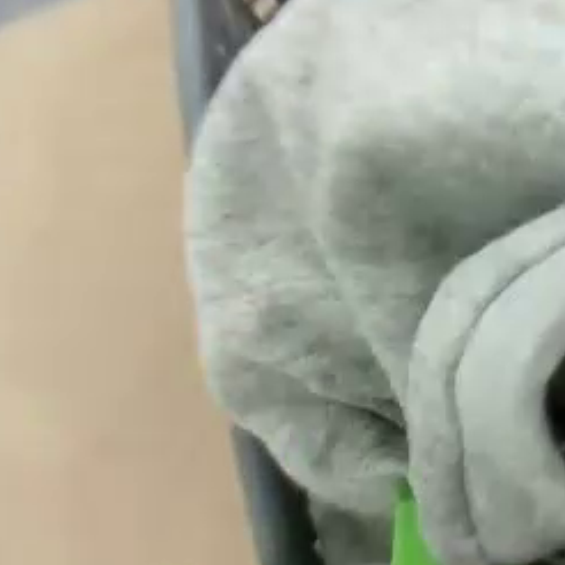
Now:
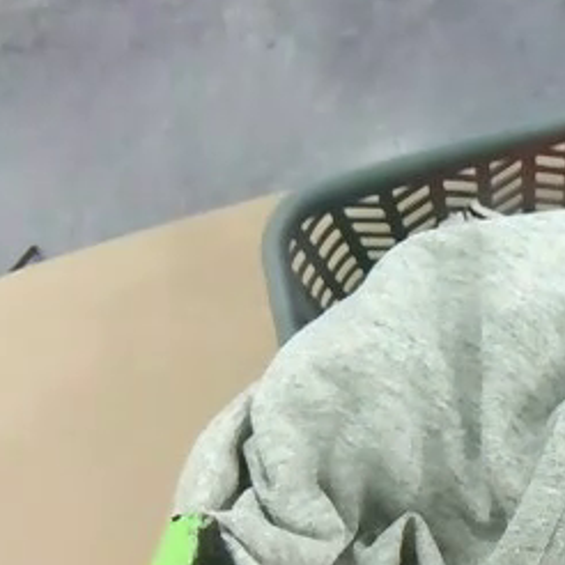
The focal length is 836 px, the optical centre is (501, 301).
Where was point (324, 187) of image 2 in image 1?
out of view
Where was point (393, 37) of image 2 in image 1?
out of view
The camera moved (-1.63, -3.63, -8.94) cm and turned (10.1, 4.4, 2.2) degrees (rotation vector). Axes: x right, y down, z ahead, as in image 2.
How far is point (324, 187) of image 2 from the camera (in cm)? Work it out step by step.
Match in image 1: out of view, so can't triangulate
Estimated depth: about 28.8 cm
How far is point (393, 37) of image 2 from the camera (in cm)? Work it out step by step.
Match in image 1: out of view, so can't triangulate
Estimated depth: about 150.4 cm
